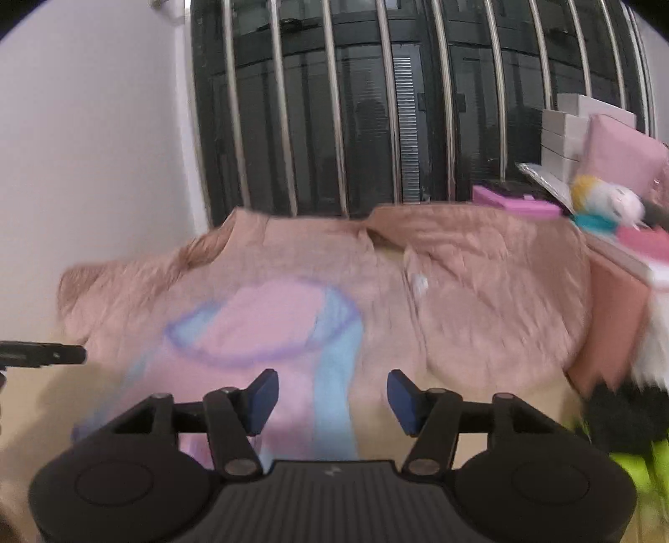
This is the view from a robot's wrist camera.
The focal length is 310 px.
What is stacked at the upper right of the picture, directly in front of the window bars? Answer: It is a stack of white boxes.
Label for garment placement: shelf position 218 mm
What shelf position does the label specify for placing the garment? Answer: The label specifies a shelf position of 218 mm.
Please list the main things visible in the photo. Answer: Quilted garment, window bars, white boxes, plush toy, gripper
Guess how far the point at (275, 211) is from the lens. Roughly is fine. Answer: 834 mm.
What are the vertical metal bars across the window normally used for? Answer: Security and fall prevention
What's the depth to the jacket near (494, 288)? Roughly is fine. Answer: 406 mm.
